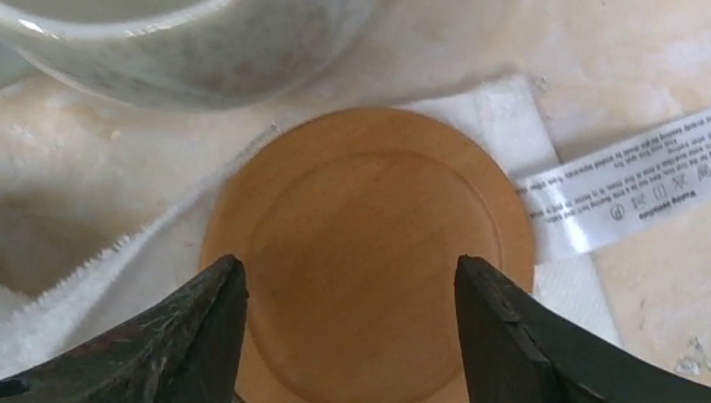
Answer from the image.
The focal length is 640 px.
What's the spatial distance between the spot at pixel (175, 65) and the spot at pixel (91, 188)?
A) 10 centimetres
B) 15 centimetres
A) 10 centimetres
In the actual world, the spot at pixel (614, 327) is how far from the spot at pixel (312, 267)?
A) 20 centimetres
B) 9 centimetres
B) 9 centimetres
is the spot at pixel (164, 56) nearer to camera compared to the spot at pixel (614, 327)
A) No
B) Yes
B) Yes
Taking depth into account, what's the distance between the spot at pixel (150, 213) and the spot at pixel (164, 56)?
A) 14 centimetres
B) 5 centimetres
C) 9 centimetres
D) 7 centimetres
C) 9 centimetres
What depth does the camera see the spot at pixel (175, 65) at?
A) 1 centimetre
B) 5 centimetres
C) 11 centimetres
D) 2 centimetres
C) 11 centimetres
please estimate depth for the spot at pixel (178, 304)
A) 6 centimetres
B) 11 centimetres
B) 11 centimetres
The spot at pixel (312, 267) or the spot at pixel (150, 213), farther from camera?
A) the spot at pixel (312, 267)
B) the spot at pixel (150, 213)
B) the spot at pixel (150, 213)
